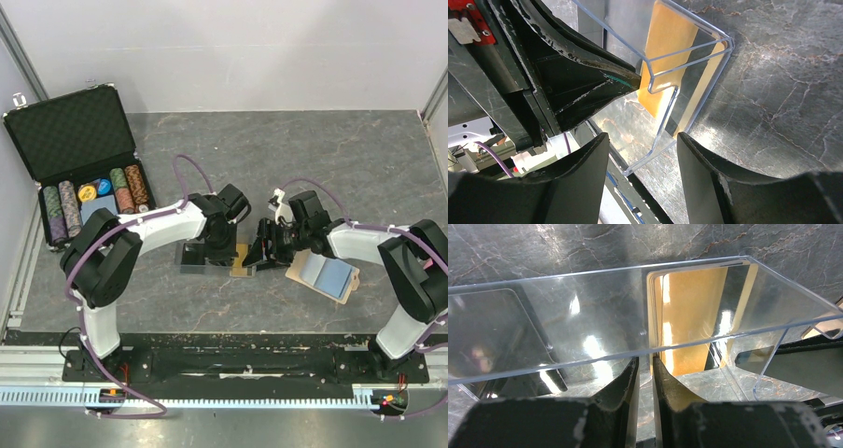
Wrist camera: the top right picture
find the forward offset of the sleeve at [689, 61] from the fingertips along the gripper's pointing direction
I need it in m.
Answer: roughly 0.031 m
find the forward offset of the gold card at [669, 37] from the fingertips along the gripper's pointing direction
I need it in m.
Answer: roughly 0.050 m
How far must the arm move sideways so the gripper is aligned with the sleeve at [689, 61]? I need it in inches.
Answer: 1.2 in to the right
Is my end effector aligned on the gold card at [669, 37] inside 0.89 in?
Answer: nope
